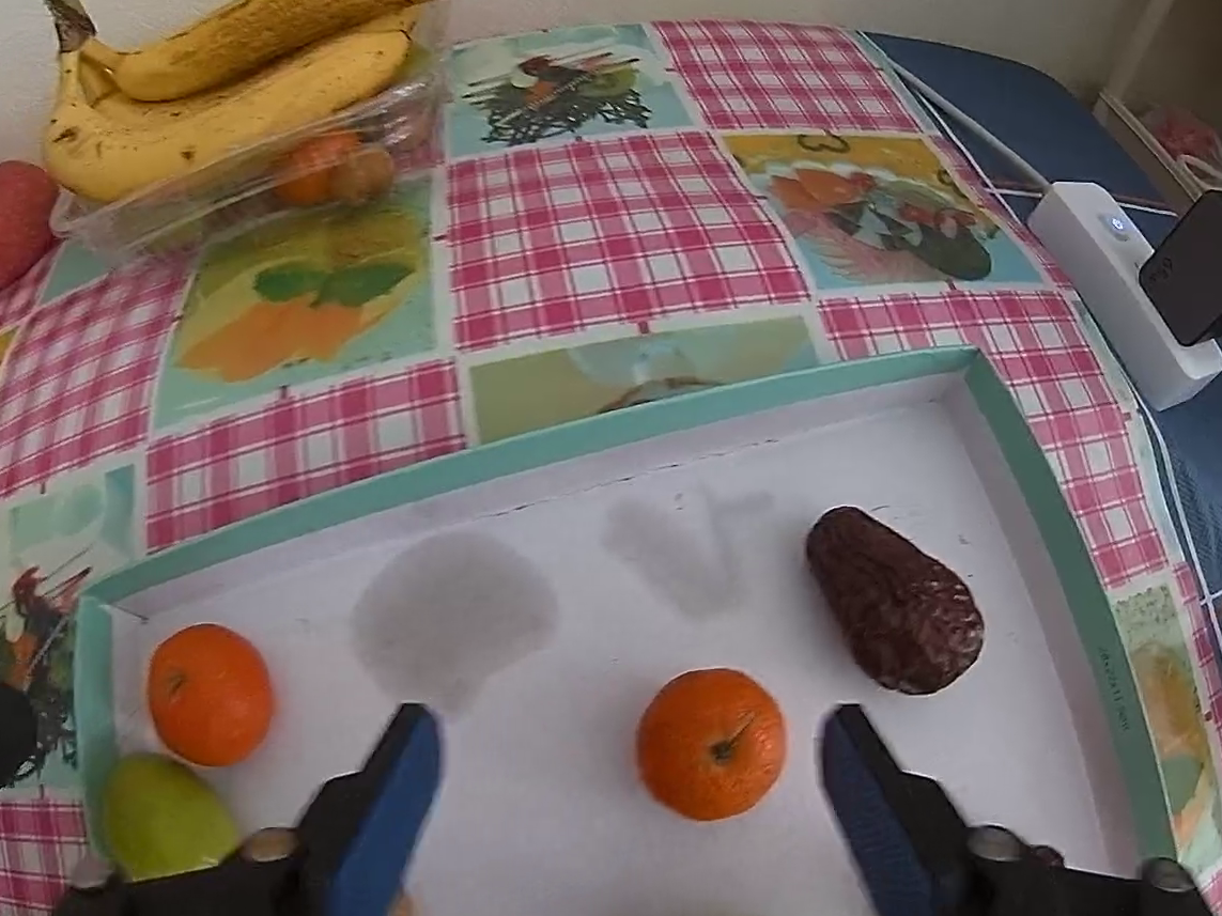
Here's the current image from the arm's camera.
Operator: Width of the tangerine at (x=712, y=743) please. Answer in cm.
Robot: 3.6 cm
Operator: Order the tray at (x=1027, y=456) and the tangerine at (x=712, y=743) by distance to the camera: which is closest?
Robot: The tangerine
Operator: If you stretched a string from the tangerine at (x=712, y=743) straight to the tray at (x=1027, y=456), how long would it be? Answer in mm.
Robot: 126 mm
